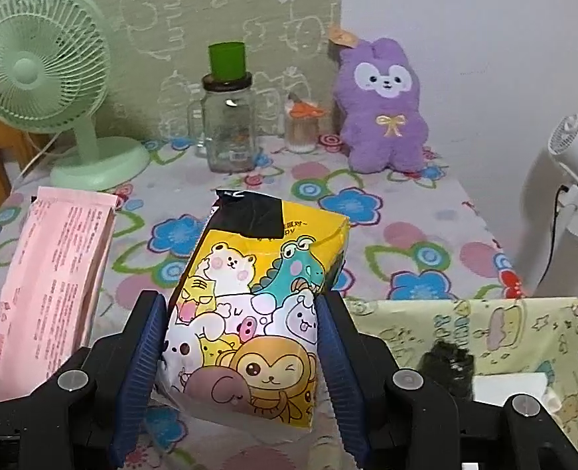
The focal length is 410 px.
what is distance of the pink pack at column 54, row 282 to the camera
Approximately 0.120 m.

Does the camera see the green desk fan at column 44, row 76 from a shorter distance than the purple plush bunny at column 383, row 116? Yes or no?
Yes.

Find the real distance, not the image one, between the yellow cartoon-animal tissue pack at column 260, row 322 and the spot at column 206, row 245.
Approximately 0.032 m.

